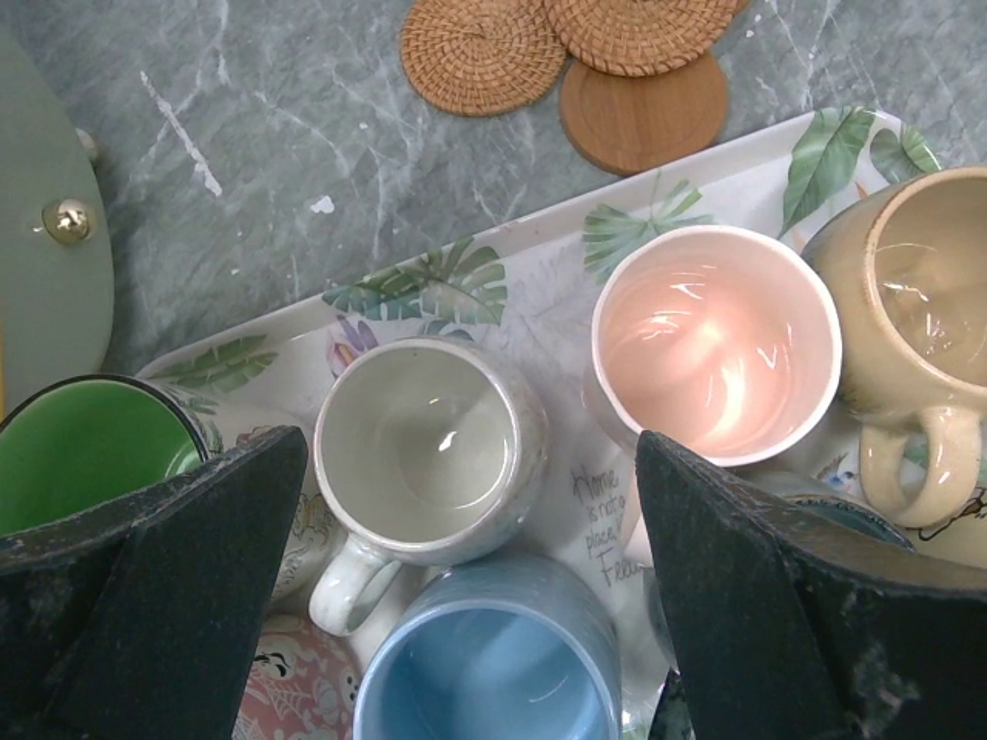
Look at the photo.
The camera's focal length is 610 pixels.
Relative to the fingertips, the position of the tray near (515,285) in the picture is higher.
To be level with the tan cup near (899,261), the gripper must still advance 13.6 cm.
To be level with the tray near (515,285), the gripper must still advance 15.8 cm.
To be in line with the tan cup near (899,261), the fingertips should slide 18.4 cm to the right.
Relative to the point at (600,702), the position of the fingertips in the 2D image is higher.
